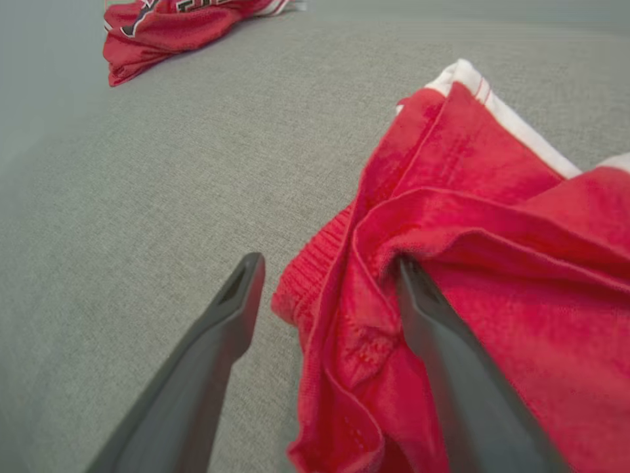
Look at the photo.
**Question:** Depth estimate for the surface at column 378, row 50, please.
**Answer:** 28.1 centimeters

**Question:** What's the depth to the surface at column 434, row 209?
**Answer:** 10.4 centimeters

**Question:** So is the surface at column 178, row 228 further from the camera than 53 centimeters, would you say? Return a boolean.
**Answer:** false

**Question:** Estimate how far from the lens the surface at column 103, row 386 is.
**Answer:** 18.2 centimeters

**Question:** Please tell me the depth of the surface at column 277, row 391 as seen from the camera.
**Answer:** 14.7 centimeters

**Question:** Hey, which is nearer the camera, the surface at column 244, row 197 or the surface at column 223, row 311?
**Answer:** the surface at column 223, row 311

